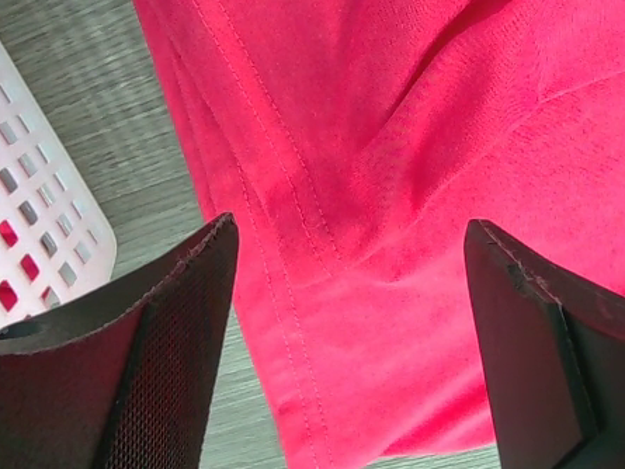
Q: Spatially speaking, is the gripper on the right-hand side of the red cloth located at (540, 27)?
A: nope
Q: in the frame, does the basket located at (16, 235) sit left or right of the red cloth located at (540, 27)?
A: left
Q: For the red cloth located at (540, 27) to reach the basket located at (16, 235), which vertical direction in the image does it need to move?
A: down
